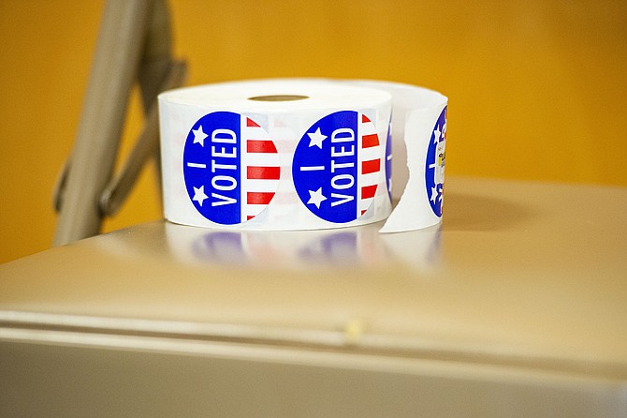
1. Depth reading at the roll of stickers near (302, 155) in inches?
24.5 inches
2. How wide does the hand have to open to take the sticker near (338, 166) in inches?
2.0 inches
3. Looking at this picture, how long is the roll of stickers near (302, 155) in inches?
5.1 inches
